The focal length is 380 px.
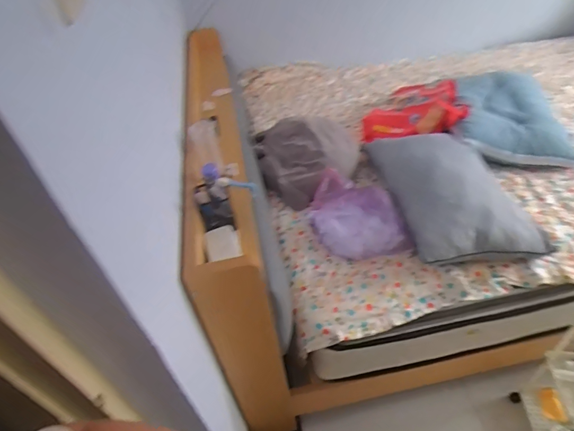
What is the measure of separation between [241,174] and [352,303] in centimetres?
47.3

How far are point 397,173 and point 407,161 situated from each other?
0.163ft

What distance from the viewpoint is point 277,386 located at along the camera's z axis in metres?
1.075

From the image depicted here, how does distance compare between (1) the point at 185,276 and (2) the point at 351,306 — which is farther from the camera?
(2) the point at 351,306

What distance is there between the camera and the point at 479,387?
1.343 meters

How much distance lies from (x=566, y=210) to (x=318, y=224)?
0.797 m

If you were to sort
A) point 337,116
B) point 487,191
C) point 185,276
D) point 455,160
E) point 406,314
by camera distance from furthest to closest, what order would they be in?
1. point 337,116
2. point 455,160
3. point 487,191
4. point 406,314
5. point 185,276

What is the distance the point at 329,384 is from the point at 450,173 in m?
0.755

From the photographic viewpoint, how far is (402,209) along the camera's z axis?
44.05 inches

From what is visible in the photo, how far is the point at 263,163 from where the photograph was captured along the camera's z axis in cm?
135.8

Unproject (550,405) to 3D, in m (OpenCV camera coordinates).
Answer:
(0.858, 0.616, 1.230)

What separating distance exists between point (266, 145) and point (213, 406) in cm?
87.4

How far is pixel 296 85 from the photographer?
1894mm

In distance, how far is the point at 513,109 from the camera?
1525 millimetres

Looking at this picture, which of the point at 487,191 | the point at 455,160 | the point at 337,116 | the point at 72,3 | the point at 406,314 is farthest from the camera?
the point at 337,116

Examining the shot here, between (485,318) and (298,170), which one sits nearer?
(485,318)

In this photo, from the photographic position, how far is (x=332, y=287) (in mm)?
1041

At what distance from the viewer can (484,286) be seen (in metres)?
1.031

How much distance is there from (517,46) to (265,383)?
7.325 feet

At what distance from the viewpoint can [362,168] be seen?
1.362m

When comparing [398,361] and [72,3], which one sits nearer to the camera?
[72,3]

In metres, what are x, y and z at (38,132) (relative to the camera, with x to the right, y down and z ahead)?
(-0.329, -0.109, 0.513)

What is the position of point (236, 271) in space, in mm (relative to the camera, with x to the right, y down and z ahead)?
(-95, 107, 732)
